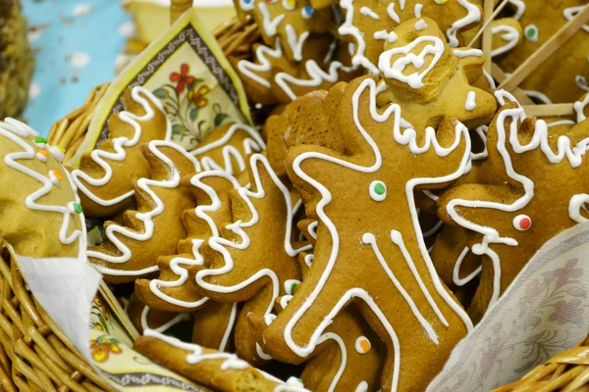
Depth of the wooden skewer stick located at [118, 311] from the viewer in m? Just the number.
0.37
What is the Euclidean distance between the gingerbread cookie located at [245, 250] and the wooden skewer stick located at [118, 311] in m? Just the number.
0.06
